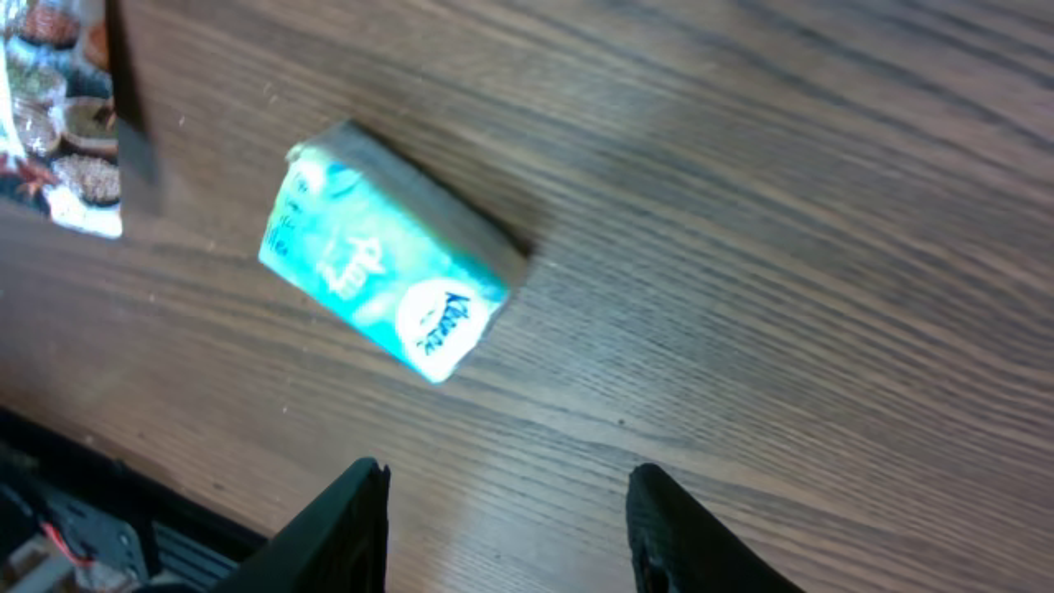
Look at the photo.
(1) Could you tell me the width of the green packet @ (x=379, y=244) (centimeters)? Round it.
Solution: roughly 7 cm
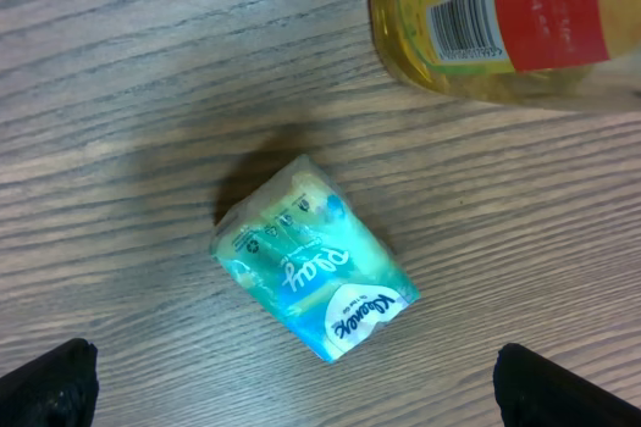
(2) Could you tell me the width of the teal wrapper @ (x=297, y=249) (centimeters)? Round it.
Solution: roughly 5 cm
